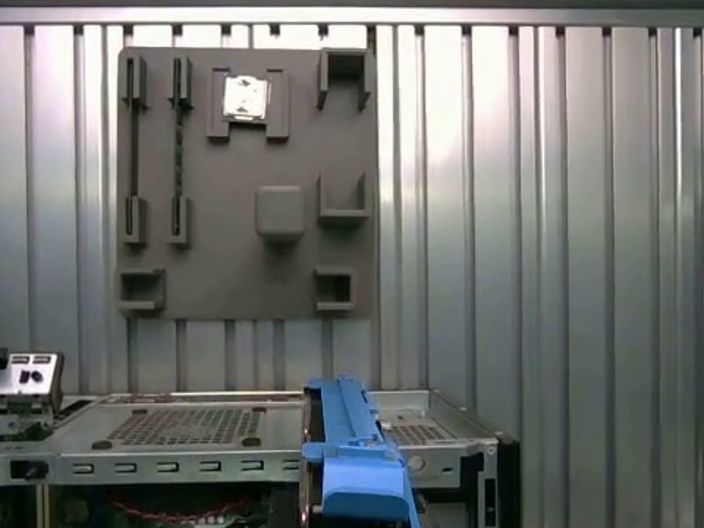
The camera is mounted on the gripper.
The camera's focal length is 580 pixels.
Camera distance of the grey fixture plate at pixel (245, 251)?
~0.460 m

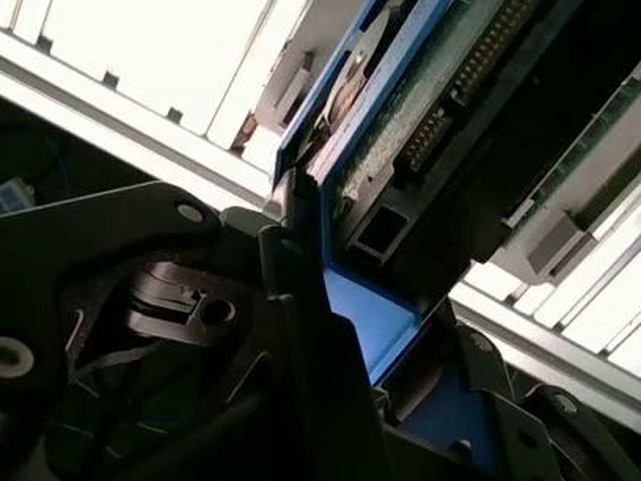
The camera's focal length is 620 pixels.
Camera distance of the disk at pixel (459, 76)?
~0.126 m

